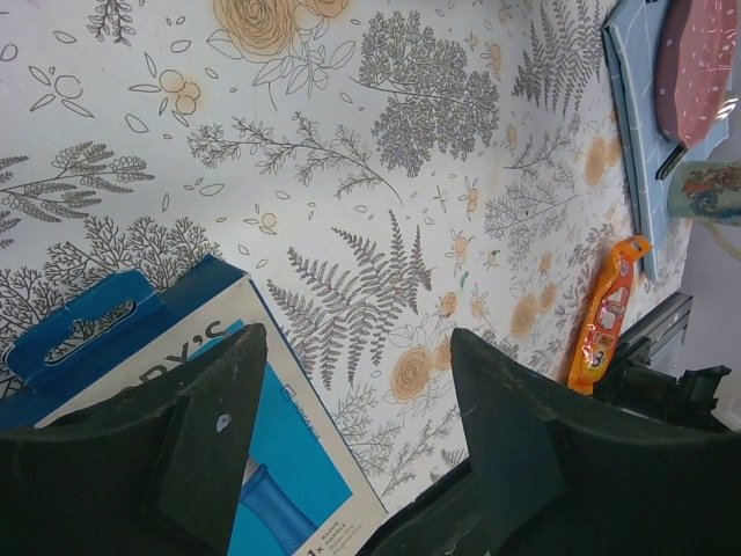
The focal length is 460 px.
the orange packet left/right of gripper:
Right.
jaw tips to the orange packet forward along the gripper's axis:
21 centimetres.
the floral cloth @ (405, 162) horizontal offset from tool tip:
3 centimetres right.
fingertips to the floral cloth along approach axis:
15 centimetres.
